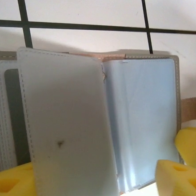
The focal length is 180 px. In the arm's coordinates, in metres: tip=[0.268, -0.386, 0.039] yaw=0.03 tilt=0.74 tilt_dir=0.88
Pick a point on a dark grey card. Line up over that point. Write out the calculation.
Dark grey card: at (13, 116)
Spot straight below the gripper: (82, 157)
Error right in the image ~ -0.042 m
Error up in the image ~ 0.027 m
Image right, in the arm's axes = (cos(yaw), sin(yaw)) = (cos(0.03), sin(0.03)) = (1.000, 0.030)
Image up, in the arm's axes = (-sin(yaw), cos(yaw)) = (-0.030, 1.000)
Move = error right * image right + error up * image up = -0.042 * (1.000, 0.030) + 0.027 * (-0.030, 1.000) = (-0.043, 0.026) m
Target = tip + move = (0.268, -0.386) + (-0.043, 0.026) = (0.225, -0.360) m
Length of the move = sqrt((-0.043)**2 + 0.026**2) = 0.050 m
Lined up before moving (within 0.02 m)? 0.050 >= 0.02, so no
